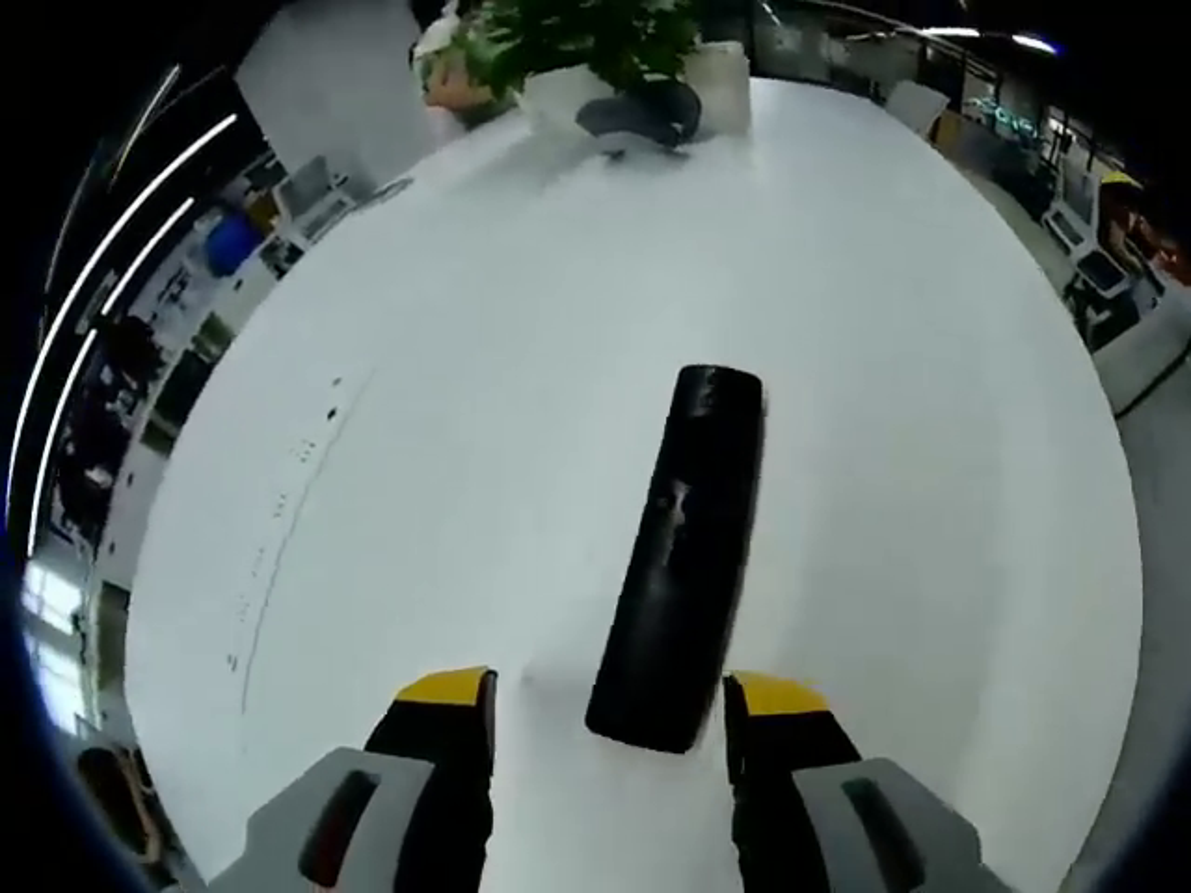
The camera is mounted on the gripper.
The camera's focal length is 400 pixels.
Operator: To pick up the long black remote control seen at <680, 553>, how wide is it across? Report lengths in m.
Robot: around 0.041 meters
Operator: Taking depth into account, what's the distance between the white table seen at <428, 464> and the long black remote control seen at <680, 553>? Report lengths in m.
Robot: around 0.136 meters
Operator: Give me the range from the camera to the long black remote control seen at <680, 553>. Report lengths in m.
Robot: around 0.135 meters
